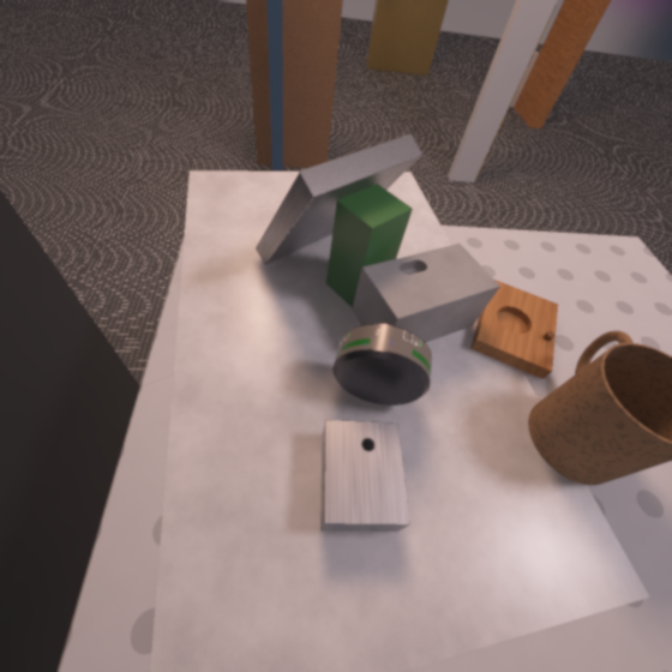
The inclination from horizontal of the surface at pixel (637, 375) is 90 degrees.
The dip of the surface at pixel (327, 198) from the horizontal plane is 60 degrees.
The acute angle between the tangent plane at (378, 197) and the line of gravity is 90 degrees.
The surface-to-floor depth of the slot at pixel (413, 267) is 1.1 cm.
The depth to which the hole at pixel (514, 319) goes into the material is 1.0 cm.
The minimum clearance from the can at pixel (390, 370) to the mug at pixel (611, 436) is 11.3 cm.
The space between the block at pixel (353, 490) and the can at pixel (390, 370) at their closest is 2.7 cm.
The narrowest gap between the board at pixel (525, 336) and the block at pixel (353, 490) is 14.6 cm.
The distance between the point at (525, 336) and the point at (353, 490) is 26.1 cm.
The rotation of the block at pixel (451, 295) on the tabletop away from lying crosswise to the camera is 25 degrees.
